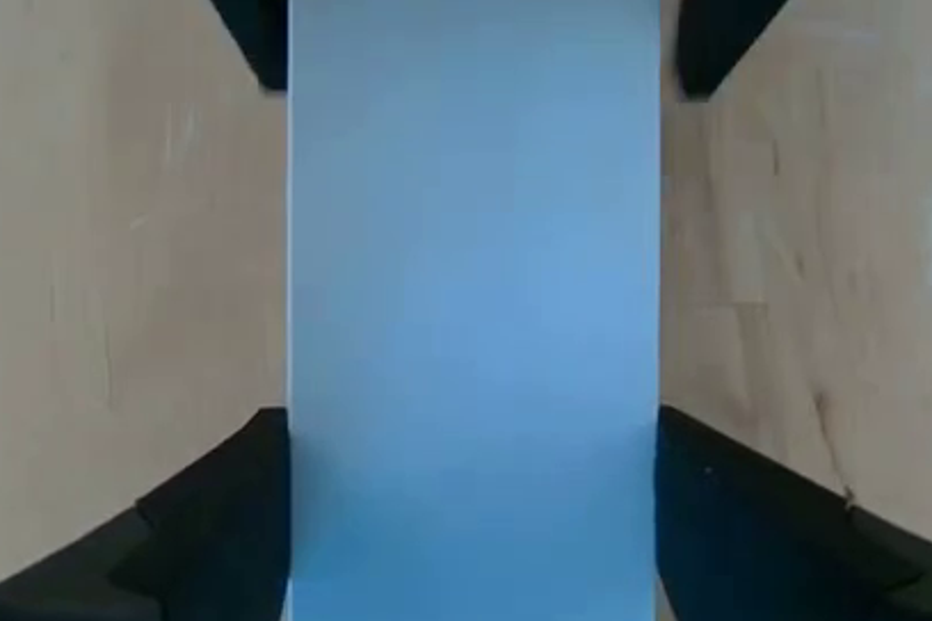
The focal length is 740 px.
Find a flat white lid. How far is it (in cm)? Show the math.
Location: (471, 311)
Opposite edges: (288, 359), (659, 359)
Size in pixels = 659 - 288 = 371 px
Actual size ≈ 4.7 cm
Distance = focal length * actual size / size in pixels = 740 * 4.7 / 371 = 9.4 cm
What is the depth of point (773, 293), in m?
0.139
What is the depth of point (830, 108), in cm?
14.1
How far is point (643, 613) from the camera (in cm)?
9.2
